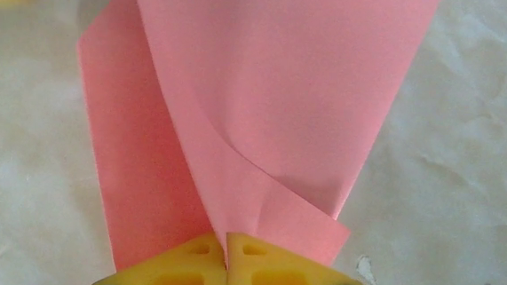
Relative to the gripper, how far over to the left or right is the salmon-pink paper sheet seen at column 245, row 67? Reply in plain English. Lining my fingers up with the salmon-pink paper sheet seen at column 245, row 67 takes a sideways move of 0.7 centimeters to the right.
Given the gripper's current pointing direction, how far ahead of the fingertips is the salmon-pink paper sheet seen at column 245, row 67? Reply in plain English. The gripper's remaining advance to be level with the salmon-pink paper sheet seen at column 245, row 67 is 4.2 centimeters.
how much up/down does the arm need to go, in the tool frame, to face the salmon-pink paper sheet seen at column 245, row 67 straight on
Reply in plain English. Relative to where the jaws point in the wrist view, the salmon-pink paper sheet seen at column 245, row 67 is 3.8 centimeters up.
